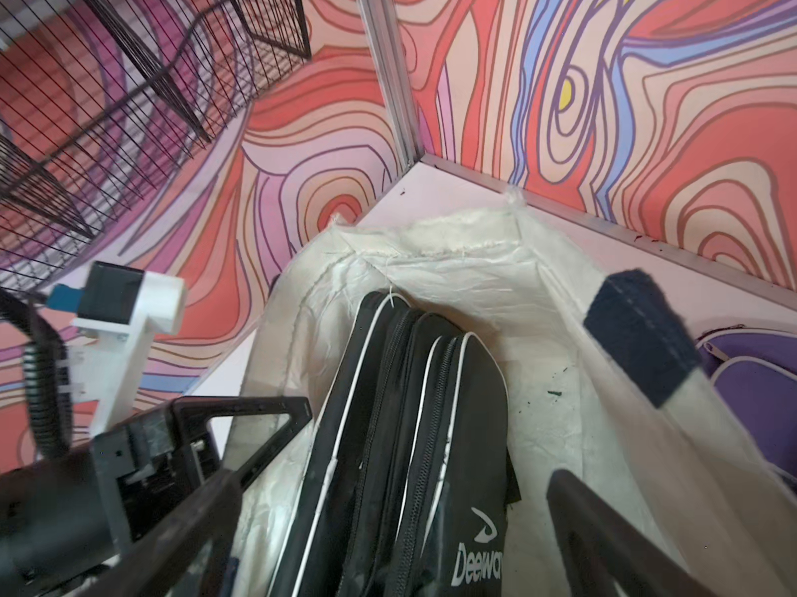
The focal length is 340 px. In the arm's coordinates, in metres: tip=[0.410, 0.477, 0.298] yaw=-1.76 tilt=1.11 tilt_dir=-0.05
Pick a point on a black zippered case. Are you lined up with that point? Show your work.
Black zippered case: pixel (399, 525)
Spot straight below the gripper: (448, 526)
Gap right in the image ≈ -0.028 m
Gap up in the image ≈ 0.000 m
Image right, in the arm's axes = (cos(yaw), sin(yaw)) = (cos(-1.76), sin(-1.76)) = (-0.188, -0.982)
Image up, in the arm's axes = (-sin(yaw), cos(yaw)) = (0.982, -0.188)
Move = gap right · image right + gap up · image up = -0.028 · (-0.188, -0.982) + 0.000 · (0.982, -0.188) = (0.005, 0.027) m
Target = tip + move = (0.410, 0.477) + (0.005, 0.027) = (0.415, 0.504) m
Distance to move = √(0.005² + 0.027²) = 0.027 m
Lined up (within 0.02 m)? 0.027 ≥ 0.02, so no
